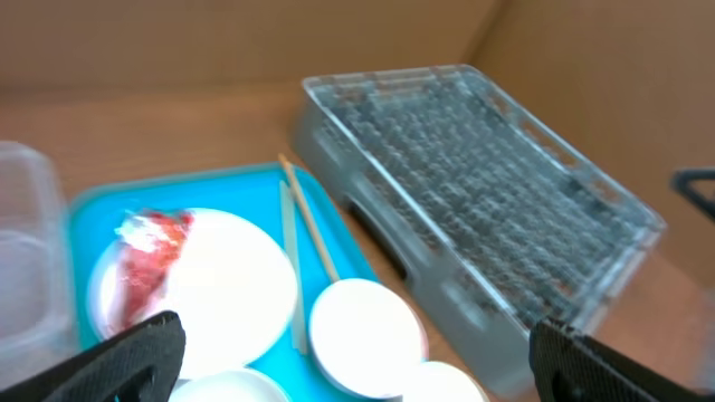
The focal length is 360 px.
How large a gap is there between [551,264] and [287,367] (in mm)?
432

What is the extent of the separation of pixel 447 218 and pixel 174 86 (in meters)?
0.48

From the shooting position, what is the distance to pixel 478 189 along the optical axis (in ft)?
2.10

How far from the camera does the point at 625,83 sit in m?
0.76

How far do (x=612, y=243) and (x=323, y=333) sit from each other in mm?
546

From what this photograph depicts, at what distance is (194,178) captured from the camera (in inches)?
18.90

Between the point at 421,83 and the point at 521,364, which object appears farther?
the point at 421,83

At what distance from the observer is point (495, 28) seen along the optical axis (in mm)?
932

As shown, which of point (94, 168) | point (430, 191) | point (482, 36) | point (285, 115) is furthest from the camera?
point (482, 36)

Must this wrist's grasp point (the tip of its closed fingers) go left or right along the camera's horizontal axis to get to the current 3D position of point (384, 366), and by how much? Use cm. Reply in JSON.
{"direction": "right", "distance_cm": 3.0}

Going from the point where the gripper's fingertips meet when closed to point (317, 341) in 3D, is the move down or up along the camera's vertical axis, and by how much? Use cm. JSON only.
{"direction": "down", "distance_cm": 10.6}

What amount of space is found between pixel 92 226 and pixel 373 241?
0.34m

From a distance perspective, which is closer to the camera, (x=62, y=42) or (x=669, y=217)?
(x=62, y=42)

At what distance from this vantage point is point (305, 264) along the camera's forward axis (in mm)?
456

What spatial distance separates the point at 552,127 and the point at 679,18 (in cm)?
29.6

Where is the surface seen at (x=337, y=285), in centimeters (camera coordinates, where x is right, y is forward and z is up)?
(-2.3, 40.4, -9.2)

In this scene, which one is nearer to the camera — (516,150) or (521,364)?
(521,364)

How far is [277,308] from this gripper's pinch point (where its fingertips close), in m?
0.32

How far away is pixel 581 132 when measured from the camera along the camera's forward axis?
0.84m

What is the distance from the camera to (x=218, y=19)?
533 millimetres

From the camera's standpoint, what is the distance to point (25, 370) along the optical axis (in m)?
0.25

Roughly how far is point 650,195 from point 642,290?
0.743 feet

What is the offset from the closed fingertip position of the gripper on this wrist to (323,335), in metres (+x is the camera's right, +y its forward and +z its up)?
(-0.036, 0.285, -0.106)

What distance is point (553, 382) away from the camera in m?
0.09

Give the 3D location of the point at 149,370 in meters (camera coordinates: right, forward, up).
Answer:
(-0.046, 0.080, -0.037)

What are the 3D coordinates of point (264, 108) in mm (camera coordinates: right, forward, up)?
(-165, 637, 164)

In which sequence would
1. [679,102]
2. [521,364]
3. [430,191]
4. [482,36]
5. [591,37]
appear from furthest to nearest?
[482,36], [591,37], [679,102], [430,191], [521,364]
